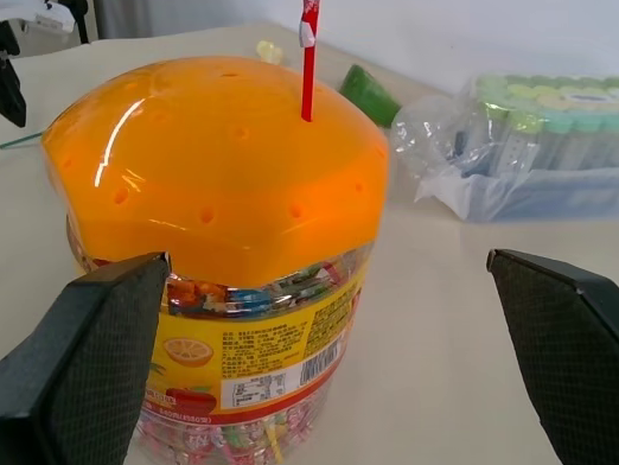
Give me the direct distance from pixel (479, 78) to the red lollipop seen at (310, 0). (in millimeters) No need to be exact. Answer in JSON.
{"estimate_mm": 407}
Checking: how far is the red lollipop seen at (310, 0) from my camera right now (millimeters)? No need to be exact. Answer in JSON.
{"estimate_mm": 127}
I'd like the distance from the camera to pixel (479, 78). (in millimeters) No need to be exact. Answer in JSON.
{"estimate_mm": 482}
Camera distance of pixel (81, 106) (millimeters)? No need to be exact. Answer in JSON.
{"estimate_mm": 164}
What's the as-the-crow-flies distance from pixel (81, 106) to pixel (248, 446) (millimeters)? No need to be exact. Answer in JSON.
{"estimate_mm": 163}
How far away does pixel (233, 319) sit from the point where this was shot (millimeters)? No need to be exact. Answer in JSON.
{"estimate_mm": 152}
